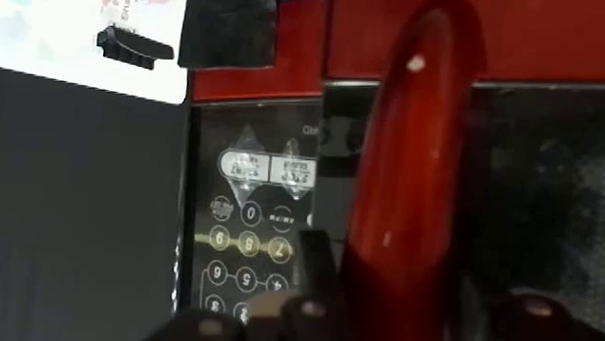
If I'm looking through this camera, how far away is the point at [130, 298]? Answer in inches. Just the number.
68.3
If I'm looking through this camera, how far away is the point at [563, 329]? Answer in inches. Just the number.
4.8
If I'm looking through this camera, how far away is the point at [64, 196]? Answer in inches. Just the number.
60.1
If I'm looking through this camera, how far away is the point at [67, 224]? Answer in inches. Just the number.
60.6
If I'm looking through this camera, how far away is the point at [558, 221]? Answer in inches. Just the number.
6.6
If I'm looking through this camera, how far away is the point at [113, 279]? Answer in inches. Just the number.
66.0
